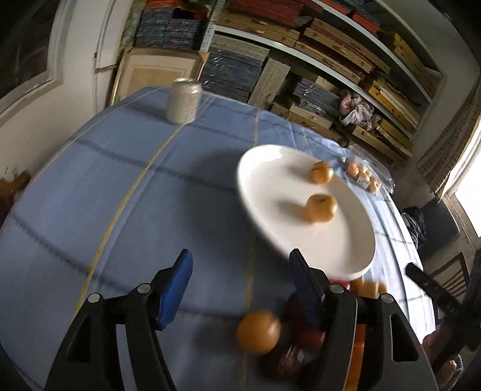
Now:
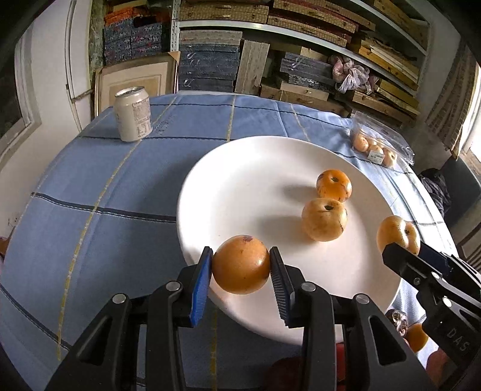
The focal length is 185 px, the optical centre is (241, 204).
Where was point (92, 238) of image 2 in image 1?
[144, 188]
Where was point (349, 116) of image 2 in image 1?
[346, 146]
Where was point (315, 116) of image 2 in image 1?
[320, 141]
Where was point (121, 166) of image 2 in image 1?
[168, 140]
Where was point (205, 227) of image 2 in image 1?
[247, 196]
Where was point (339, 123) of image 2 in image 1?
[338, 151]
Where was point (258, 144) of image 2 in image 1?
[281, 152]
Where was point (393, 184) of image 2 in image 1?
[374, 205]
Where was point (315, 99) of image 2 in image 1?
[319, 125]
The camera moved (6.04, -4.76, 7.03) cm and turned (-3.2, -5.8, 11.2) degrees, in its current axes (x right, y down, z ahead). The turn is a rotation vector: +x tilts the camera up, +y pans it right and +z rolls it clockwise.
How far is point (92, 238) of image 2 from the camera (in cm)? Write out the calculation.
Match in image 1: (144, 188)
Lens distortion: too large to triangulate
Estimated depth ≈ 15.1 cm
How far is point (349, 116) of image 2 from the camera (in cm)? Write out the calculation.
Match in image 1: (346, 146)
Lens distortion: too large to triangulate
Estimated depth ≈ 105.2 cm
